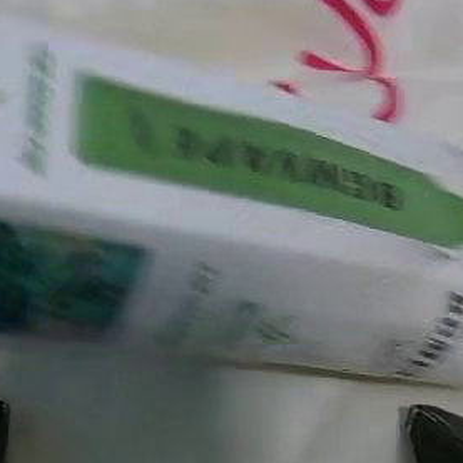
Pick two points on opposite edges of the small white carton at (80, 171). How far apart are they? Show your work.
Physical span ≈ 4.2 cm
Edges: (31, 337), (116, 50)
Span in the image = sqrt((116 - 31)^2 + (337 - 50)^2) = 299 px
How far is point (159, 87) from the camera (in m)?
0.09
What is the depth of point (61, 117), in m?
0.08
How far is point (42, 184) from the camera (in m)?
0.08
